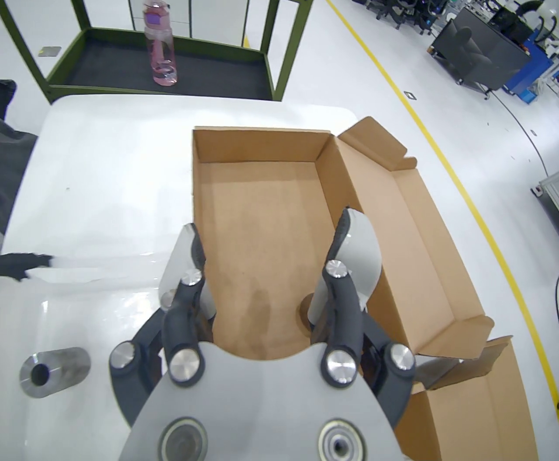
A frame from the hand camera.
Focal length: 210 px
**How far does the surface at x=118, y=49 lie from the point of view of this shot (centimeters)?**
69.0 centimeters.

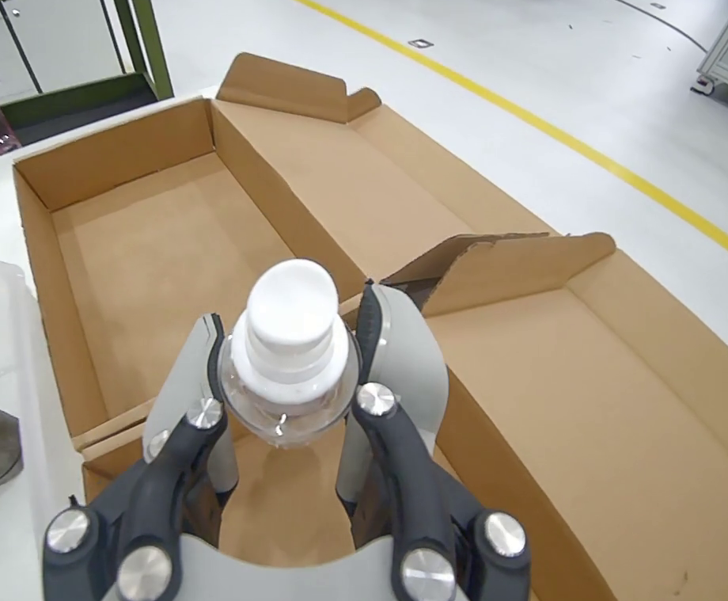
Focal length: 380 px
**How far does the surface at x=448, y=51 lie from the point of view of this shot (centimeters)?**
220.7 centimeters.

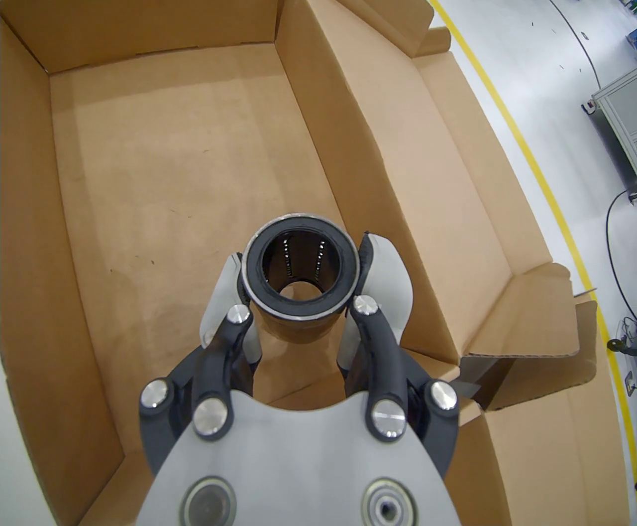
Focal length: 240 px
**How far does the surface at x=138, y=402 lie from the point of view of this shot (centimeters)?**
15.0 centimeters.

